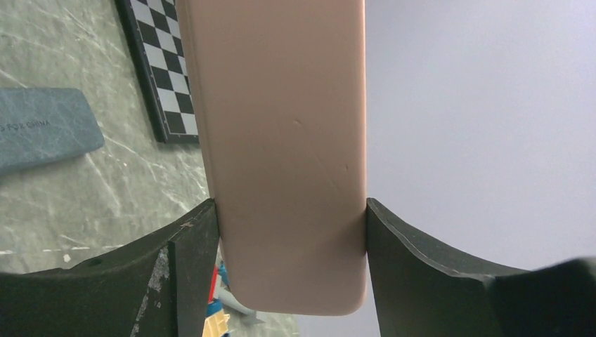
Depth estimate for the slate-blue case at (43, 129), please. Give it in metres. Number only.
0.272

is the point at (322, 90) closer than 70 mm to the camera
Nope

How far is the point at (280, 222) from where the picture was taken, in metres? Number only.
0.134

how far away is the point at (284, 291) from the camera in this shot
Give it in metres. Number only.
0.146

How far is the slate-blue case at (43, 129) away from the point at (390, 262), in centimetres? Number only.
32.1

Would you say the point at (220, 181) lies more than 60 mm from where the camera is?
Yep

